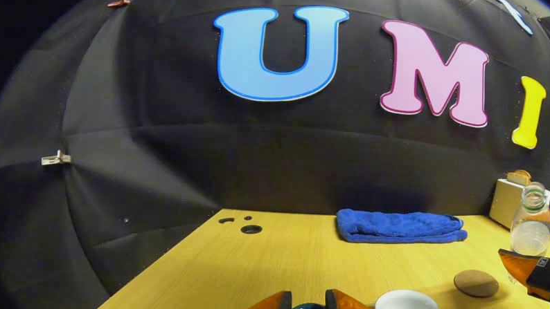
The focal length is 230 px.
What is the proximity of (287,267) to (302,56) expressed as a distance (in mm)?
538

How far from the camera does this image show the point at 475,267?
9.99 inches

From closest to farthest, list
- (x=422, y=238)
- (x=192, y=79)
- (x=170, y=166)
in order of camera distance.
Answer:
1. (x=422, y=238)
2. (x=192, y=79)
3. (x=170, y=166)

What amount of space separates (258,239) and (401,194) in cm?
43.1

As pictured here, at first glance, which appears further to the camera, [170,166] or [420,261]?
[170,166]

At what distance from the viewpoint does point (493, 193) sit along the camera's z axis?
1.613ft

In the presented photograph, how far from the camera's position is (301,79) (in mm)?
520

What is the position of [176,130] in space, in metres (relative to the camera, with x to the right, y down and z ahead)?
(-0.284, -0.086, 0.603)

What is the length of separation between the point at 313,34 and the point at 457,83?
1.354ft

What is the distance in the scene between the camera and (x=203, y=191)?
681 mm

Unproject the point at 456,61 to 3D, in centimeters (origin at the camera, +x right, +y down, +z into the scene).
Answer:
(47.3, -33.3, 41.9)

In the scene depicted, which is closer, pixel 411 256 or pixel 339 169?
pixel 411 256

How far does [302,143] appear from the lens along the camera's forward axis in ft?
1.899

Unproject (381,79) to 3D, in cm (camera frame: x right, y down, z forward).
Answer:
(25.4, -22.7, 49.5)

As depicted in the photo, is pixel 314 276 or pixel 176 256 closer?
pixel 314 276

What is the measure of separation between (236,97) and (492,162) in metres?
0.812

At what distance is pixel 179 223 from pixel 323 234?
469 mm

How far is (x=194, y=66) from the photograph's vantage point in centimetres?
54.0

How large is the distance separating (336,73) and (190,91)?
379 millimetres

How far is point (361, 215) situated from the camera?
581 millimetres

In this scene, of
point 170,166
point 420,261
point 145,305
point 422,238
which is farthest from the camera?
point 170,166

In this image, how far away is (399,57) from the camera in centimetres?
46.4

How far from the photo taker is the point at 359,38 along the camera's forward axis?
47.5 centimetres
